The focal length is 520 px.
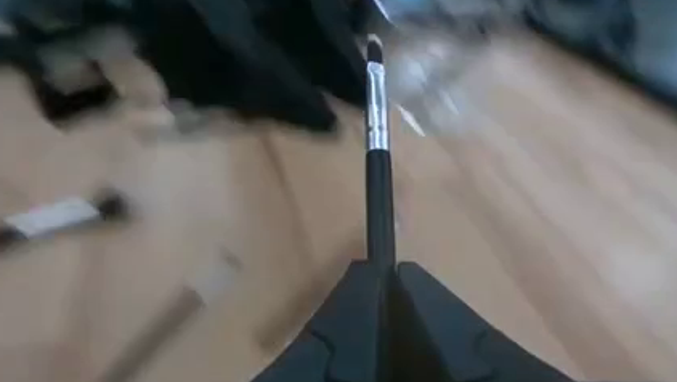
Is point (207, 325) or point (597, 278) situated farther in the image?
point (597, 278)

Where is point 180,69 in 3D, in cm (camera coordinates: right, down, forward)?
(-6.4, -4.9, 21.2)

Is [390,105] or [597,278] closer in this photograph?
[597,278]

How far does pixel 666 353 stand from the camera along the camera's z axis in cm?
27.2

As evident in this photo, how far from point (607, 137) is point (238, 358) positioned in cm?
38.5

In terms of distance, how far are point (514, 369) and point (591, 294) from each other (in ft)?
0.905

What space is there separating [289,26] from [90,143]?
0.275 meters

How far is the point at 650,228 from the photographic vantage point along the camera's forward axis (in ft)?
1.184

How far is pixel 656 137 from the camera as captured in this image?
47.5cm

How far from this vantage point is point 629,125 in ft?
1.615

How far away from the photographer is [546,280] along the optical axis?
31.5cm

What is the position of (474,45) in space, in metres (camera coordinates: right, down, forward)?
(0.172, -0.185, 0.668)

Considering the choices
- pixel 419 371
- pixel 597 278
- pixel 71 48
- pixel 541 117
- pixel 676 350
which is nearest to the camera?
pixel 419 371

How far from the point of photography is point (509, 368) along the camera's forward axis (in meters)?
0.064

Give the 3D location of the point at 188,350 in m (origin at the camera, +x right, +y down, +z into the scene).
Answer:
(-0.076, 0.081, 0.263)

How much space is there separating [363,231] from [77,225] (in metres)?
0.190

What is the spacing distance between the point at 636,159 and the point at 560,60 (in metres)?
0.235

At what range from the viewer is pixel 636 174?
0.421m

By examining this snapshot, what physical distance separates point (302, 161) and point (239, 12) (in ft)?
0.697

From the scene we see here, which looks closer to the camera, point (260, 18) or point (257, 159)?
point (260, 18)

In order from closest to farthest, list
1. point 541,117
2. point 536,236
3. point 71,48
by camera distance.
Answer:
point 71,48, point 536,236, point 541,117

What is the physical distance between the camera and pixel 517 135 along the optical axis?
46.7cm

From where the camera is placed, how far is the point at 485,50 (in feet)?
2.140
